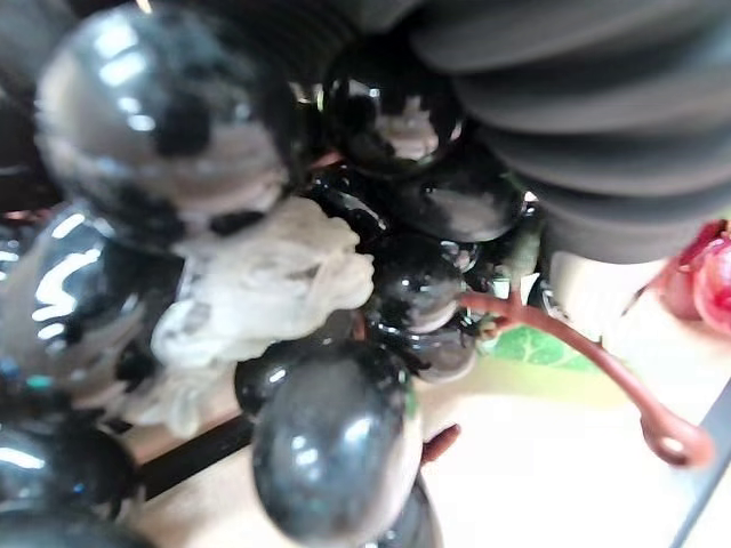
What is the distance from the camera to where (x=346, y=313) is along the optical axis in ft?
0.282

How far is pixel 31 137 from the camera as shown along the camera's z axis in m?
0.089

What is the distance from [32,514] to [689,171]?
129 mm

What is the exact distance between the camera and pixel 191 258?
2.87 inches

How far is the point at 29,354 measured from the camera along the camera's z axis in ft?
0.219

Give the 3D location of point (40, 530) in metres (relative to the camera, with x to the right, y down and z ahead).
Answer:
(-0.058, 0.041, 0.062)

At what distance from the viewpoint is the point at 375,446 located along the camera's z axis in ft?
0.207

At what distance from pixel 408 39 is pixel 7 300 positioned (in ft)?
0.295

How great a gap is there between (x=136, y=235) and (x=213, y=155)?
0.068ft

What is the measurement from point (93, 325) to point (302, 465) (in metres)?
0.048

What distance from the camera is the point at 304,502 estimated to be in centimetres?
7.4

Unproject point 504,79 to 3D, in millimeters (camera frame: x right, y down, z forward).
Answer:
(23, -38, 63)

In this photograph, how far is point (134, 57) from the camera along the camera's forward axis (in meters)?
0.064

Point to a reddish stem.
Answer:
[581,341]

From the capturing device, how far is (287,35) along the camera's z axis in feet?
0.249
